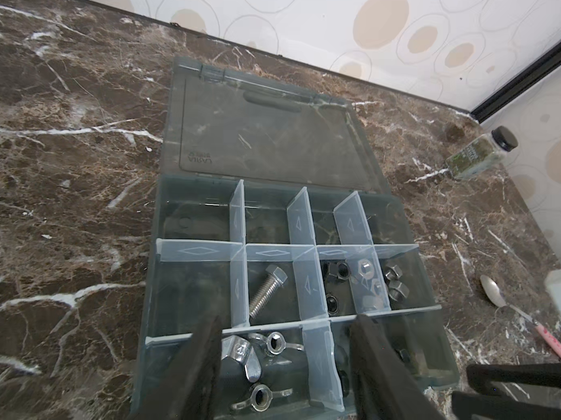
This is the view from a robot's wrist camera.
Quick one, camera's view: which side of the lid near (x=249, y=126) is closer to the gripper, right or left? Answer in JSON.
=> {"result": "right"}
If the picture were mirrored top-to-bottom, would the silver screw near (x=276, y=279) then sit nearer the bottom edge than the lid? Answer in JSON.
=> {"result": "no"}
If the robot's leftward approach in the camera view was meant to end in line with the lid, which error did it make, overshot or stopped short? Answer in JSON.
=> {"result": "stopped short"}
